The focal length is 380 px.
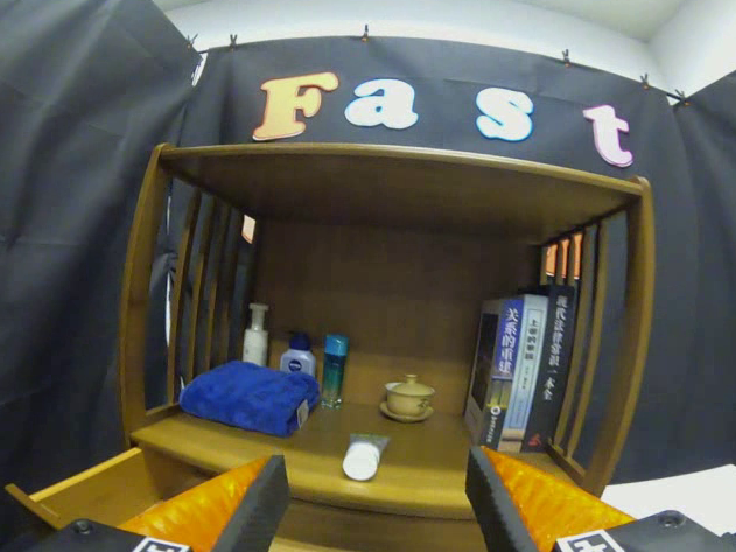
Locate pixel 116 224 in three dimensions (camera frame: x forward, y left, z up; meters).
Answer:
(1.146, 0.899, 0.230)

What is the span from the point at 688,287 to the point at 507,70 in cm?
133.0

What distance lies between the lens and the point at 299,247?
29.62 inches

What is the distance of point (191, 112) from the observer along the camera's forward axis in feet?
4.80

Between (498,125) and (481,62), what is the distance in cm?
42.8

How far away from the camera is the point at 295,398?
51.8 cm

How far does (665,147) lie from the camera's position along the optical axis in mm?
1262

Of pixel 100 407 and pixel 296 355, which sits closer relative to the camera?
pixel 296 355

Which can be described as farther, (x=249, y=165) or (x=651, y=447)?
(x=651, y=447)

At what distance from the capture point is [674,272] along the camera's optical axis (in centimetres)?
116.2

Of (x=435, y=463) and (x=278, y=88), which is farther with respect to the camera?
(x=278, y=88)

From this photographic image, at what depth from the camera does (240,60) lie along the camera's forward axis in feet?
5.07

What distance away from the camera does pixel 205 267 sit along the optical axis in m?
0.63

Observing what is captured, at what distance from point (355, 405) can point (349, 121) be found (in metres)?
1.30

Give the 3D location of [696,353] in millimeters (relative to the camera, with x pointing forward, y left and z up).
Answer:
(1092, -1337, -322)

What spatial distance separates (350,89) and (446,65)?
0.45 meters

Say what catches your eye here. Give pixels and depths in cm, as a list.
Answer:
- tube [362,456]: 37.9 cm
- countertop [427,470]: 40.5 cm
- teacup [409,397]: 58.3 cm
- drawer [89,495]: 27.4 cm

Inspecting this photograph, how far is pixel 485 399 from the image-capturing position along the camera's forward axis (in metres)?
0.48
